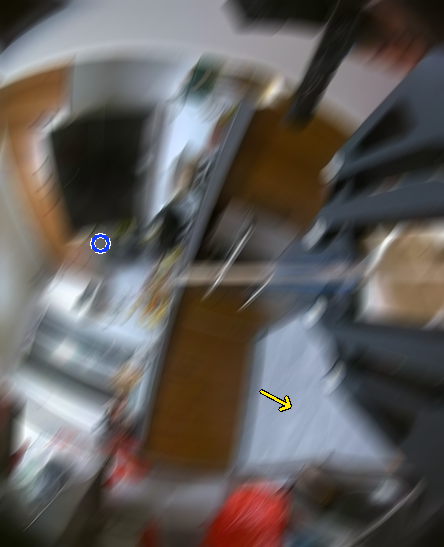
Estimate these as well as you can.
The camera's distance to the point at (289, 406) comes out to 101.0 centimeters.
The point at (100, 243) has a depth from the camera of 152.3 centimeters.
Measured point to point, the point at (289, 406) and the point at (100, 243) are 182.1 centimeters apart.
